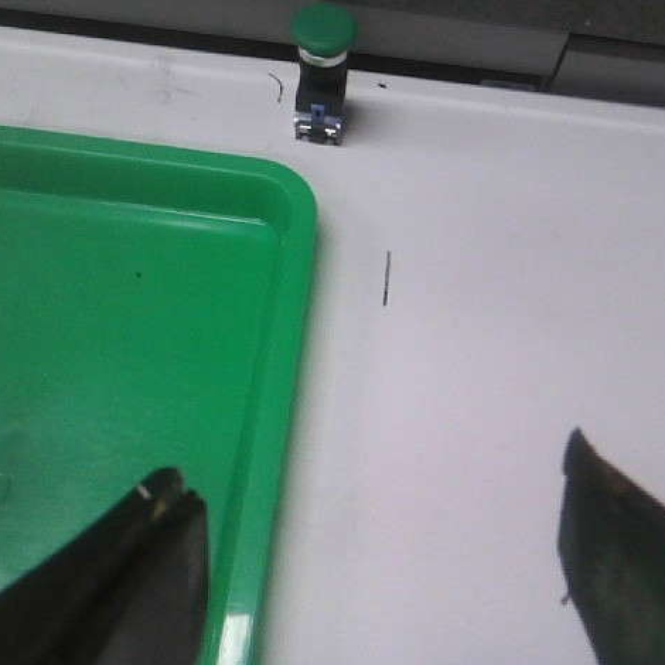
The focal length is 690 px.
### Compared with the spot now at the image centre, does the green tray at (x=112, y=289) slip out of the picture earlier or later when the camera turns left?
later

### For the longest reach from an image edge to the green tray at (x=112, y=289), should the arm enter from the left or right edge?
right

